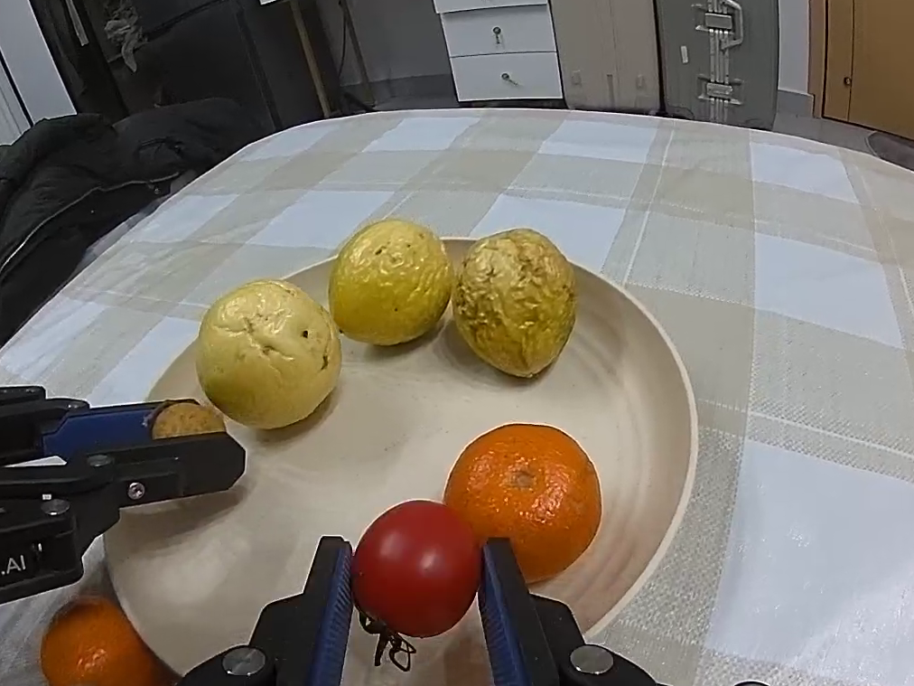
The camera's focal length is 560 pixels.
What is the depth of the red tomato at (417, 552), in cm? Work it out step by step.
Actual size: about 2.9 cm
Edges: (407, 636), (424, 501)
Size in the image = sqrt((424 - 407)^2 + (636 - 501)^2) = 136 px
Depth = focal length * actual size / size in the image = 560 * 2.9 / 136 = 11.9 cm
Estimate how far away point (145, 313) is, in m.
0.313
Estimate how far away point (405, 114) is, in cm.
48.3
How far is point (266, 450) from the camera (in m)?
0.202
